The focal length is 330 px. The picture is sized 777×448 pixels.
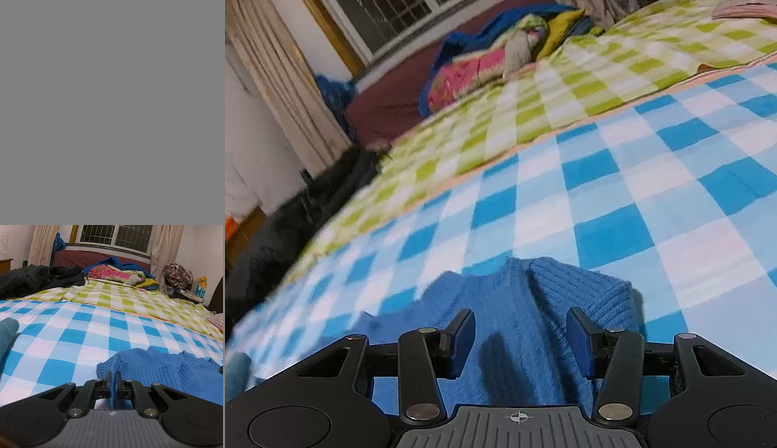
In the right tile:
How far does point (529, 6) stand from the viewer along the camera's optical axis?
5.109 ft

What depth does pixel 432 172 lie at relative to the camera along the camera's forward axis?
1.920ft

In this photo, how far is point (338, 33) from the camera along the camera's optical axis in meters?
1.934

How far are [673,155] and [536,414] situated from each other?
0.922 ft

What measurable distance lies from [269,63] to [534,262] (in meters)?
2.608

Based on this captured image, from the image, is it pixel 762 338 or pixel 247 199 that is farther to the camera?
pixel 247 199

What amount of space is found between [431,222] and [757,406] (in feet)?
1.347

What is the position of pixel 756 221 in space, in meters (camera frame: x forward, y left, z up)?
(0.164, -0.162, 0.004)

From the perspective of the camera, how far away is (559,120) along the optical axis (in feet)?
1.515

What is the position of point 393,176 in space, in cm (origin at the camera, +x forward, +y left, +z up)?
(72.7, 24.9, 11.0)

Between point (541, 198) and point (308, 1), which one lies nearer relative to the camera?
point (541, 198)

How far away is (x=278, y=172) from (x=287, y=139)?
30.4cm

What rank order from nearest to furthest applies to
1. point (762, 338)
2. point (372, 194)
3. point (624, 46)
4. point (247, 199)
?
1. point (762, 338)
2. point (624, 46)
3. point (372, 194)
4. point (247, 199)

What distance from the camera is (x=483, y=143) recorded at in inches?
21.45

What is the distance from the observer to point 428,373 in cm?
7.0

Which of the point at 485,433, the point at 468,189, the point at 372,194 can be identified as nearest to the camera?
the point at 485,433

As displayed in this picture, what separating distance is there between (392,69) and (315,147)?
768mm

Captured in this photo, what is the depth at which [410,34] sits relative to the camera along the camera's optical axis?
1.913 metres

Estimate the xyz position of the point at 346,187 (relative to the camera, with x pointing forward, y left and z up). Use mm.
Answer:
(863, 439, 106)

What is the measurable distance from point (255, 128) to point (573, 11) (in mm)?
2237

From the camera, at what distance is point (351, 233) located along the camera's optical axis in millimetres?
590

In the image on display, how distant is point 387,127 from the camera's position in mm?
2079

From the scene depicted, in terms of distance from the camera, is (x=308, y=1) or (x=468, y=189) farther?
(x=308, y=1)
